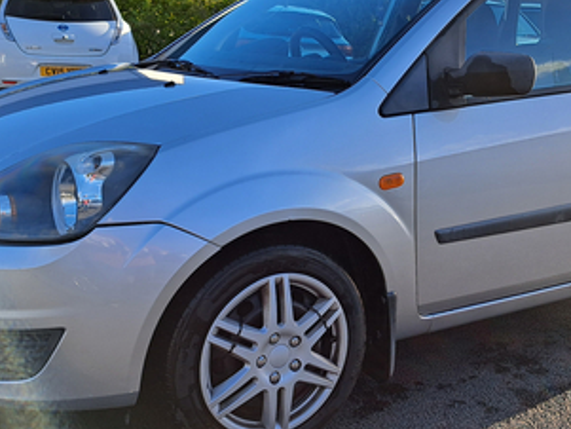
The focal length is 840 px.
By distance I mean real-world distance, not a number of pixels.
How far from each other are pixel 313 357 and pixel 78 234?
85 cm

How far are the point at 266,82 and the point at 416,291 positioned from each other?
3.01ft

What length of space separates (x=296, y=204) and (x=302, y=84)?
566 millimetres

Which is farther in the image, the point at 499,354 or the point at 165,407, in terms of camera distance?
the point at 499,354

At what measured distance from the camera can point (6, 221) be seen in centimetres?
252

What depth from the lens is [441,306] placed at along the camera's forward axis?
304 centimetres

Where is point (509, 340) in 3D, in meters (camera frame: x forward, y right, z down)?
(3.76, 1.01, 0.57)

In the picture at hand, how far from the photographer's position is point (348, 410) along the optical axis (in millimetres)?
3124

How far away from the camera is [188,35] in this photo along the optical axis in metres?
4.16

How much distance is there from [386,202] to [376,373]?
655mm

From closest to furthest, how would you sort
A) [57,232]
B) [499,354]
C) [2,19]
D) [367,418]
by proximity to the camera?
[57,232] < [367,418] < [499,354] < [2,19]

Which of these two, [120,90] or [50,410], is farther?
[120,90]

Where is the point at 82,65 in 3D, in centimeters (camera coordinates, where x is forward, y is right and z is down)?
(992, -232, -171)

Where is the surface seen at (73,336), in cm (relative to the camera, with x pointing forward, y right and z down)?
(243, -60, 34)

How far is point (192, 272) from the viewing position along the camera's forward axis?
8.22ft

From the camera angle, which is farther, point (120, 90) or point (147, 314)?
point (120, 90)

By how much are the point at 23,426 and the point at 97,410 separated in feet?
1.61

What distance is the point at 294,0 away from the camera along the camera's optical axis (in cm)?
373

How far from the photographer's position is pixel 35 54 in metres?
9.86

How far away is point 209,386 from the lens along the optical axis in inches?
104

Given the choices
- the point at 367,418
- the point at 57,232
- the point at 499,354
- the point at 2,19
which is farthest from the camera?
the point at 2,19

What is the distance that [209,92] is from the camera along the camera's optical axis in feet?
9.68

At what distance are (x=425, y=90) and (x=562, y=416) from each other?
4.23ft
